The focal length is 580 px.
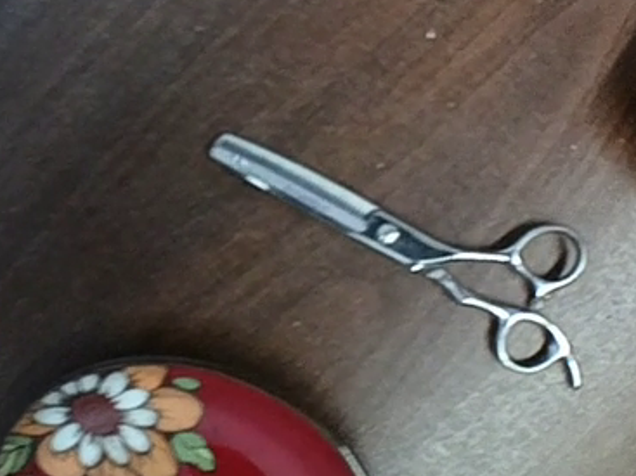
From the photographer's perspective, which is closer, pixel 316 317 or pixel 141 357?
pixel 141 357

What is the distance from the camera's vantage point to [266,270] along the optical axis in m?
0.21

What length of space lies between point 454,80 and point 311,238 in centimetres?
8.1

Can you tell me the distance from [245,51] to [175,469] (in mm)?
163

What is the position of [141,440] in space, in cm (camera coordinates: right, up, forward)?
(-6.6, -7.8, 20.6)

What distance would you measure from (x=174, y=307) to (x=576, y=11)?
7.90 inches

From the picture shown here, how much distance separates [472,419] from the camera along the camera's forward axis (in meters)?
0.21

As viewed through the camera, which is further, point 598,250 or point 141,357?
point 598,250

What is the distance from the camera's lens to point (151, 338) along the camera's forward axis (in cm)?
21.4

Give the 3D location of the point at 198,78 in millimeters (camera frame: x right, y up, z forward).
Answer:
(-45, 61, 213)

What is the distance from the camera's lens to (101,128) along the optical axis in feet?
0.70

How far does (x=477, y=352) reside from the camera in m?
0.21

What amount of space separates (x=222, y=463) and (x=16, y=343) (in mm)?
97

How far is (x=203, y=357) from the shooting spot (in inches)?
8.43

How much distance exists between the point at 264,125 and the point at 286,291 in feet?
0.20

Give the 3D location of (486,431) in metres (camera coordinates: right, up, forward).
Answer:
(0.067, -0.076, 0.215)

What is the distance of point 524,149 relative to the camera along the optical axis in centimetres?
21.4

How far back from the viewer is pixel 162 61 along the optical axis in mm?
213

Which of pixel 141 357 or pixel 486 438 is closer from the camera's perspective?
pixel 141 357

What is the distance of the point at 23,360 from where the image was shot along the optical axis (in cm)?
21.4

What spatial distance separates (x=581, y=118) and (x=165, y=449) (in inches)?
8.11
